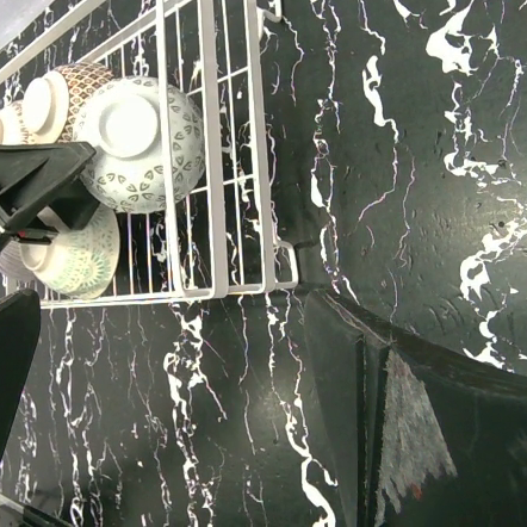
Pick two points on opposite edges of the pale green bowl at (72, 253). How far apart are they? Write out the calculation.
Real size ≈ 8.7 cm
Opposite edges: (39, 280), (120, 241)
Size in pixels = √((120 − 39)² + (280 − 241)²) = 90 px
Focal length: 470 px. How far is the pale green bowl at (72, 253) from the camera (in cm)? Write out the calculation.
Depth = focal length × real size ÷ size in pixels = 470 × 8.7 ÷ 90 = 45.4 cm
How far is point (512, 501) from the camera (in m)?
0.06
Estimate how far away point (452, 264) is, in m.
0.30
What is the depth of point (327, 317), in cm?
12.6
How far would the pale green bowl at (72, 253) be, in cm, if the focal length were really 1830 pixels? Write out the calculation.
Depth = focal length × real size ÷ size in pixels = 1830 × 8.7 ÷ 90 = 176.9 cm
